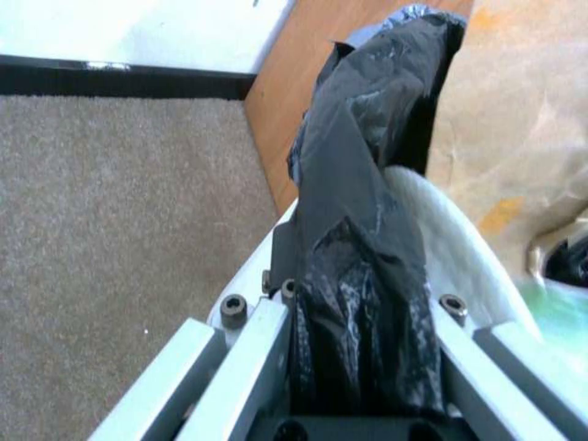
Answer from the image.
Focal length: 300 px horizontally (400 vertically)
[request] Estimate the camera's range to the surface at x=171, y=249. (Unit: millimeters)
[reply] About 464 mm
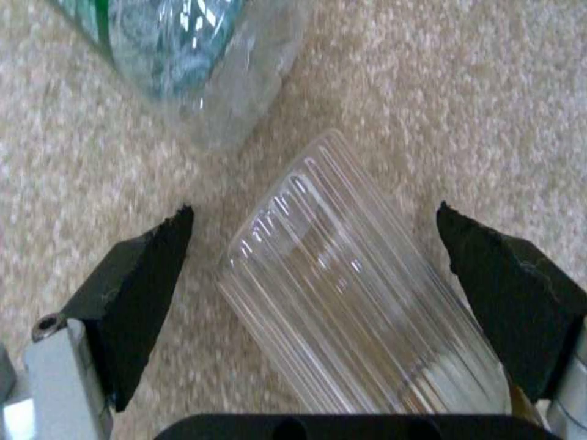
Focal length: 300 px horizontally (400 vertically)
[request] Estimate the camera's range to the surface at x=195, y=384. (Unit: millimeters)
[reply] About 136 mm
